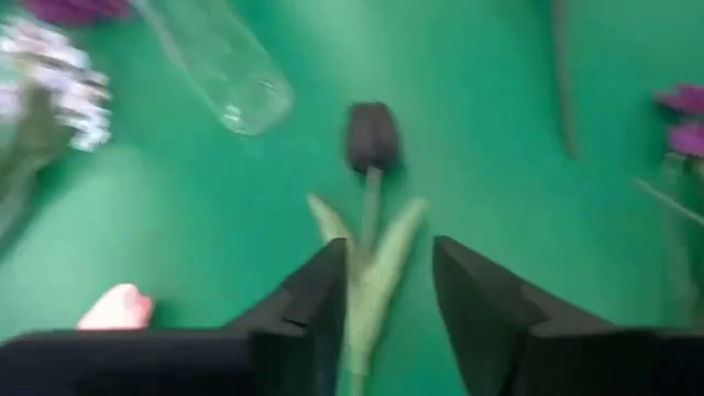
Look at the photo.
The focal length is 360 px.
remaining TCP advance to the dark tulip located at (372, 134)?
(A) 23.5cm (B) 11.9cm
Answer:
(B)
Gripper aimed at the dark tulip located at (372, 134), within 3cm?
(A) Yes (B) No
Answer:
(A)
